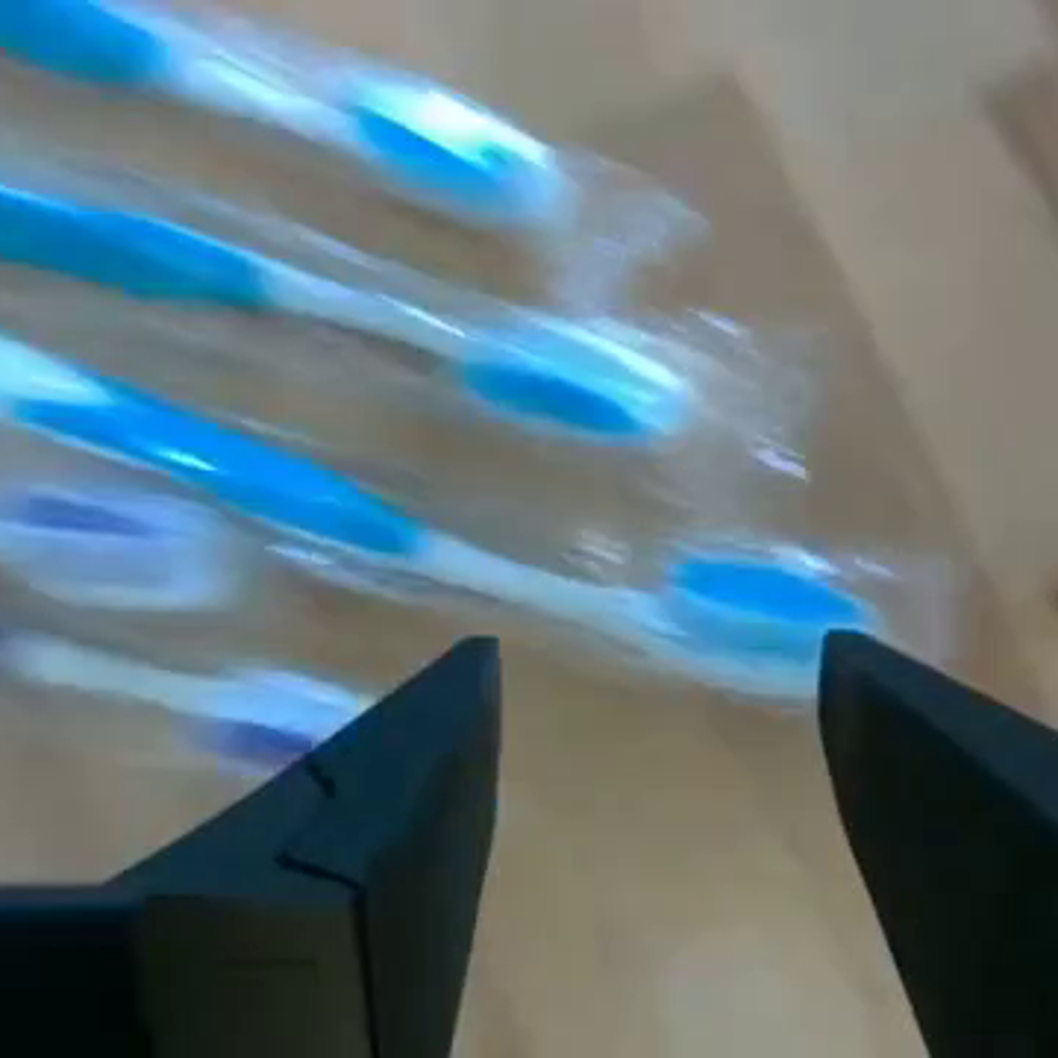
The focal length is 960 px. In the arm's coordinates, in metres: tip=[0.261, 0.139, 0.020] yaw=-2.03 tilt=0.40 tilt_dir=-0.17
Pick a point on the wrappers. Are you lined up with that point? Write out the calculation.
Wrappers: pixel (242, 412)
Going straight down, the gripper lands at: (686, 648)
Gap right in the picture ≈ -0.069 m
Gap up in the picture ≈ 0.036 m
Picture right, in the arm's axes = (cos(yaw), sin(yaw)) = (cos(-2.03), sin(-2.03)) = (-0.443, -0.896)
Picture up, in the arm's axes = (-sin(yaw), cos(yaw)) = (0.896, -0.443)
Move = gap right × picture right + gap up × picture up = -0.069 × (-0.443, -0.896) + 0.036 × (0.896, -0.443) = (0.063, 0.046) m
Target = tip + move = (0.261, 0.139) + (0.063, 0.046) = (0.324, 0.185) m
Length of the move = √(0.063² + 0.046²) = 0.078 m
Lined up (within 0.02 m)? 0.078 ≥ 0.02, so no
